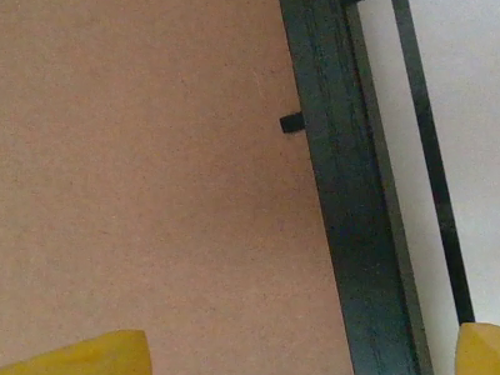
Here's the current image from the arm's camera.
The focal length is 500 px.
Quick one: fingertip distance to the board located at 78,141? The fingertips are 10.3 cm from the board located at 78,141.
